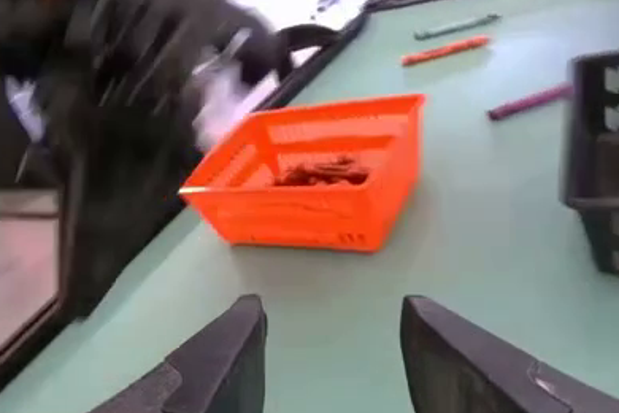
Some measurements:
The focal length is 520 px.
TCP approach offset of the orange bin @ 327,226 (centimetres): 20.1
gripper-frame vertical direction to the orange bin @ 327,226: down
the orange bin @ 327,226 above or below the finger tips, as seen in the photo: above
